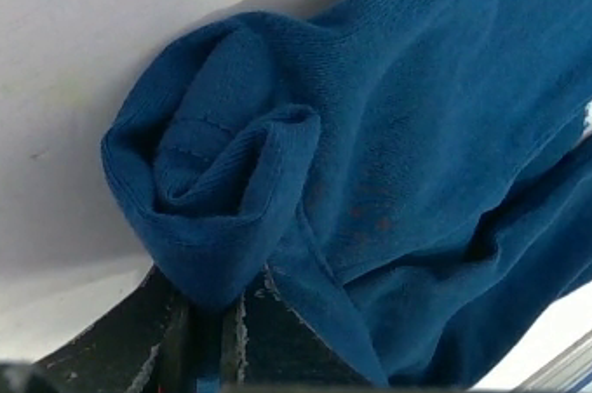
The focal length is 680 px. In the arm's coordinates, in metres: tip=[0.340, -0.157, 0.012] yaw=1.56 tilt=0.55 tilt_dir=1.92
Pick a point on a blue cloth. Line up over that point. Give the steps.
Blue cloth: at (378, 148)
Going straight down, the gripper lands at: (205, 231)
Gap right in the picture ≈ 0.038 m
Gap up in the picture ≈ 0.016 m
Picture right, in the arm's axes = (cos(yaw), sin(yaw)) = (cos(1.56), sin(1.56)) = (0.011, 1.000)
Picture up, in the arm's axes = (-sin(yaw), cos(yaw)) = (-1.000, 0.011)
Move = gap right × picture right + gap up × picture up = 0.038 × (0.011, 1.000) + 0.016 × (-1.000, 0.011) = (-0.016, 0.038) m
Target = tip + move = (0.340, -0.157) + (-0.016, 0.038) = (0.324, -0.119) m
Distance to move = √((-0.016)² + 0.038²) = 0.041 m
Already lined up (within 0.02 m)? 0.041 ≥ 0.02, so no
